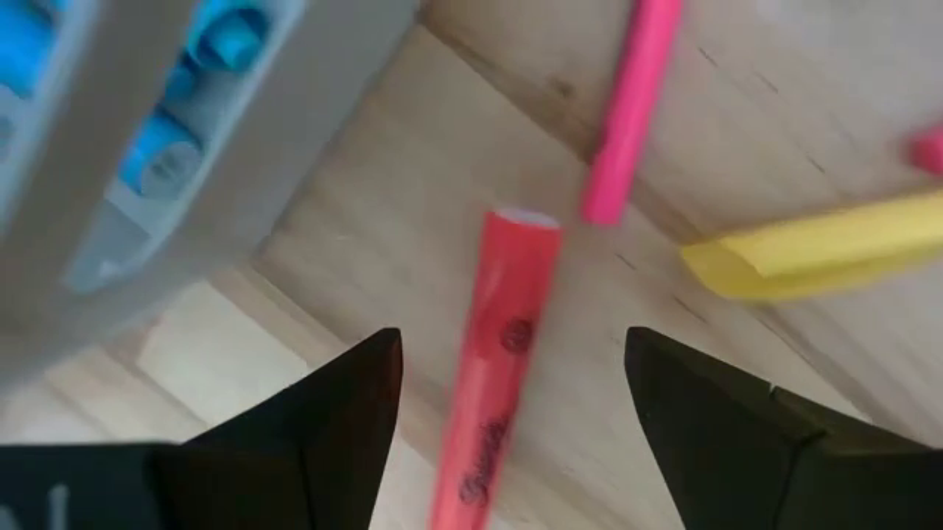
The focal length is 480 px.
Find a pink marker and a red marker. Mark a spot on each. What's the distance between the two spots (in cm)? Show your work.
Pink marker: at (637, 71), depth ≈ 9.9 cm
Red marker: at (522, 233), depth ≈ 10.1 cm
Gap across the image ≈ 4.1 cm
Depth gap = 10.1 - 9.9 = 0.2 cm
Total distance = sqrt(gap across the image^2 + depth gap^2) = sqrt(4.1^2 + 0.2^2) = 4.1 cm
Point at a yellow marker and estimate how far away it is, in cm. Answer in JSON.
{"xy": [833, 251], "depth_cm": 10.0}
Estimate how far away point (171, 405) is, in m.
0.15
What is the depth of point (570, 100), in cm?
10.9
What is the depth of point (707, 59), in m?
0.10
